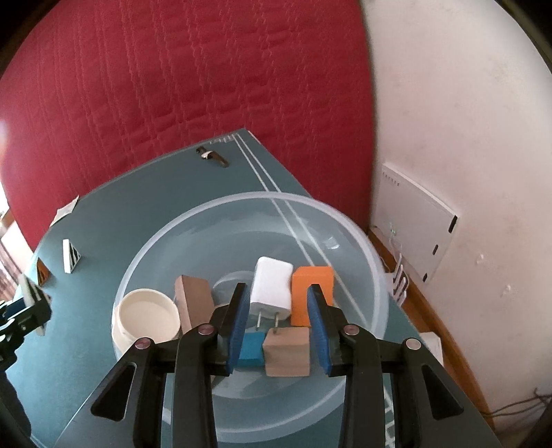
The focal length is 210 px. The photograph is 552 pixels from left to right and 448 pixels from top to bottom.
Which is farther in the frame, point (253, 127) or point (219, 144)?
point (253, 127)

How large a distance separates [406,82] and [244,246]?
70.6 cm

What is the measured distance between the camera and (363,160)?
77.5cm

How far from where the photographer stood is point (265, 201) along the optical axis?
224mm

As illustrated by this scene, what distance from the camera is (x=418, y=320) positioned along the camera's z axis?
69.1cm

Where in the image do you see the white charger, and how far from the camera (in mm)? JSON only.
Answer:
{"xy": [271, 288], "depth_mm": 150}

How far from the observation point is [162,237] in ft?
0.665

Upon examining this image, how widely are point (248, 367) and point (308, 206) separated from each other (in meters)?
0.154

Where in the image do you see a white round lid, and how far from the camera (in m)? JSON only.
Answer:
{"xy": [147, 315], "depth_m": 0.130}

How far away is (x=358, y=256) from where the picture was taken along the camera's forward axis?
159mm

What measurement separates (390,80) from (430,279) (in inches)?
28.88

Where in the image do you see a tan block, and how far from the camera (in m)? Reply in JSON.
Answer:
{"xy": [286, 352], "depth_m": 0.122}

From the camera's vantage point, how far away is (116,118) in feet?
1.459

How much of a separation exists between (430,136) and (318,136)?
0.382 meters

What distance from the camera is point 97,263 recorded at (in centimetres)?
23.8

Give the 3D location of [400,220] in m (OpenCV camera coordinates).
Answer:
(0.494, -0.051, 0.740)

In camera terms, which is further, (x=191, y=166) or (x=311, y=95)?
(x=311, y=95)

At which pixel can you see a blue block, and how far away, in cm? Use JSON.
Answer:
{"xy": [252, 348], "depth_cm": 12.4}

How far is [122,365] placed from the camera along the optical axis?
5.0 centimetres

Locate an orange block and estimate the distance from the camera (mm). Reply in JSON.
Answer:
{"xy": [300, 294], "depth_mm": 148}

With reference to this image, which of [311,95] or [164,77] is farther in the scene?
[311,95]

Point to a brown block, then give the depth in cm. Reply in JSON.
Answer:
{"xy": [193, 300], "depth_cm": 15.1}

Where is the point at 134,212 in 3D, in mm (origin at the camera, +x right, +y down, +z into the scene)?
(-259, -38, 327)
